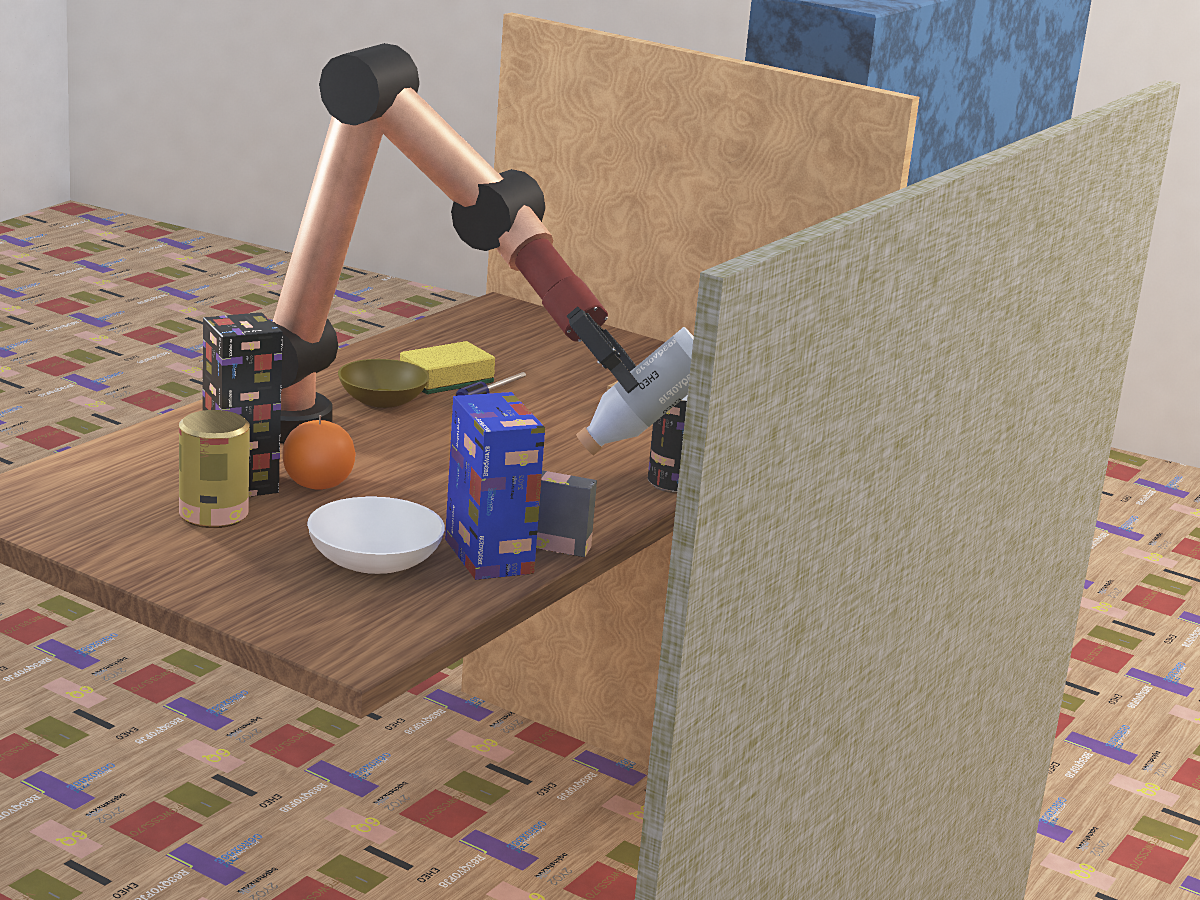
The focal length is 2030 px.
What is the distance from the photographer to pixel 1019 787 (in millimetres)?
2621

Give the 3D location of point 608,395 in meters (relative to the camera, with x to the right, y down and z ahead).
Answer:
(0.009, -0.059, 2.194)

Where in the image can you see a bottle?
(645,398)

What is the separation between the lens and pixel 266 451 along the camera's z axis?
88.12 inches

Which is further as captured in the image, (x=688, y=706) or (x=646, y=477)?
(x=646, y=477)

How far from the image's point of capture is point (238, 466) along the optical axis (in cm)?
215.2

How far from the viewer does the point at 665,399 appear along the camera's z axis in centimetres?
218.2

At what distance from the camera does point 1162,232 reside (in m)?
4.29

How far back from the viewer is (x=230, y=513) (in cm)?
216.6

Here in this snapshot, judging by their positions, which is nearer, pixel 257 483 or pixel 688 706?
pixel 688 706

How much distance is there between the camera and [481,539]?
2.09m

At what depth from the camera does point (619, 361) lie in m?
2.19

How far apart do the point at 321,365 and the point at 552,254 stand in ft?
1.08

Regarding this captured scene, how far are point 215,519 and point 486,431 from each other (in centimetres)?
33.2

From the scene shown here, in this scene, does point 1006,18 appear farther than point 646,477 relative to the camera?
Yes

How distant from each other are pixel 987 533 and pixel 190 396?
2482 mm

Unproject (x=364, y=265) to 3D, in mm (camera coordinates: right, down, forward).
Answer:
(-607, -476, 5224)

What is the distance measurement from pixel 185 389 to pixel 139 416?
0.598 ft
